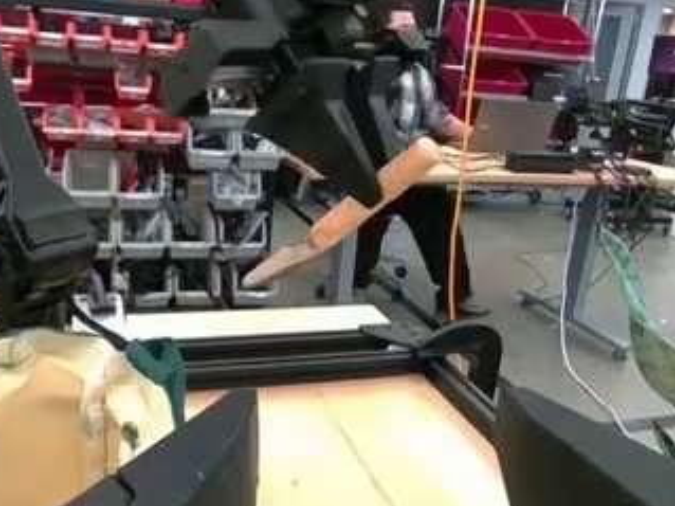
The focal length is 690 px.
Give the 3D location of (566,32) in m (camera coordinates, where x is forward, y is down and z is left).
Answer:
(4.768, -1.477, -1.534)

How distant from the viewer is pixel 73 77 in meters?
2.095

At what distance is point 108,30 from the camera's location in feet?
6.774

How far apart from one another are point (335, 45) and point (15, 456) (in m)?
0.274

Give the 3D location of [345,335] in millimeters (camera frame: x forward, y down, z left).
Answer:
(697, 85, -8)

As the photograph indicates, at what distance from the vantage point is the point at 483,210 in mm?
5082

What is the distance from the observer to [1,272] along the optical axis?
50.1 centimetres

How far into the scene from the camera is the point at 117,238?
2.132 m

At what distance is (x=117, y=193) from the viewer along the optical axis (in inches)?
82.34

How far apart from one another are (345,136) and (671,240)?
481.6cm

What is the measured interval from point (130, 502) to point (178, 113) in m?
0.286

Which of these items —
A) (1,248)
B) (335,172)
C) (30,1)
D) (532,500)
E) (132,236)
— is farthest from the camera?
(132,236)

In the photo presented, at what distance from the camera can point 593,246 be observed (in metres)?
2.946

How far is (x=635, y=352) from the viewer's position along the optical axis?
280 mm

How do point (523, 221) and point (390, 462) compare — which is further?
point (523, 221)

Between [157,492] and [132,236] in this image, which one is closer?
[157,492]

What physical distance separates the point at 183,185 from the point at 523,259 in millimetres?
2423

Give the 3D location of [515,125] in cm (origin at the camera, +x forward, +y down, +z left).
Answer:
(262.0, -47.1, -66.0)

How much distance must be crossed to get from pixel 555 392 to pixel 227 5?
234.4cm

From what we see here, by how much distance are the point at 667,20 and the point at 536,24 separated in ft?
4.547

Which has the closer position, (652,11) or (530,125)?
(530,125)

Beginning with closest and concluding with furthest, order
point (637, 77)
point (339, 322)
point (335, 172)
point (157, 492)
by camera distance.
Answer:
point (157, 492)
point (335, 172)
point (339, 322)
point (637, 77)

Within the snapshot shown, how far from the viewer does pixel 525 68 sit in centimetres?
480.6
